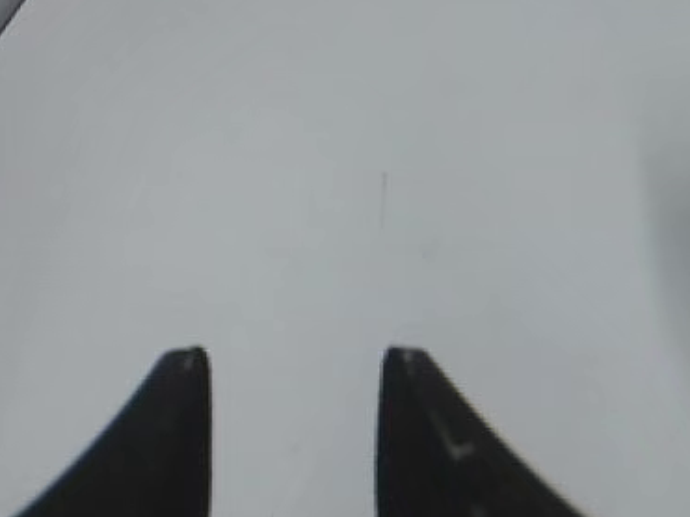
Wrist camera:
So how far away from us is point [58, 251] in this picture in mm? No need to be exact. 430 millimetres
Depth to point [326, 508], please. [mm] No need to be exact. 370 millimetres
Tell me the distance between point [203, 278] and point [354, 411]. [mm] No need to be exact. 95 millimetres
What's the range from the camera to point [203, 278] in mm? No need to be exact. 430 millimetres
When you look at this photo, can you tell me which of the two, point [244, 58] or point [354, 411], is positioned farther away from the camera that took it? Point [244, 58]
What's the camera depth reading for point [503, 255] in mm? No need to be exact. 457 millimetres
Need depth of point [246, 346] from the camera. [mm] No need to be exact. 411 millimetres
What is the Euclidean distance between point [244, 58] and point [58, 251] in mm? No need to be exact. 171 millimetres
